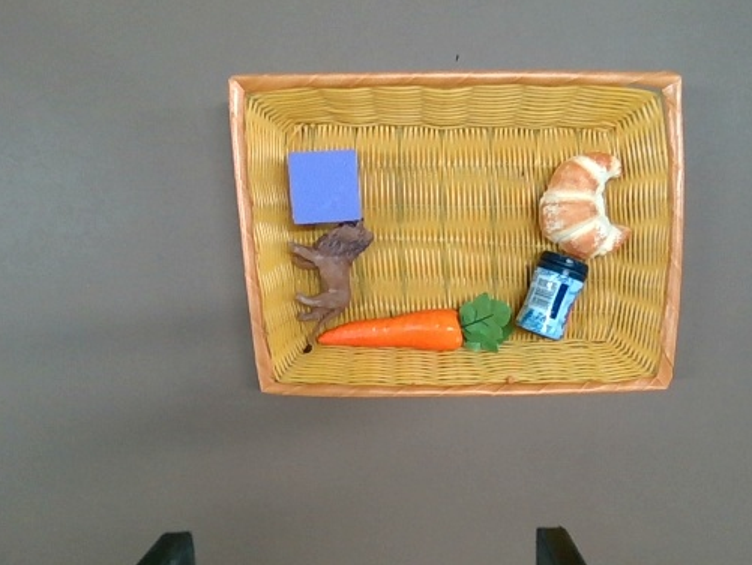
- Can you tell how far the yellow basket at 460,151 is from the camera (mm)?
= 563
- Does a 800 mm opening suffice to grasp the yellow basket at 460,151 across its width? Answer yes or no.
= yes
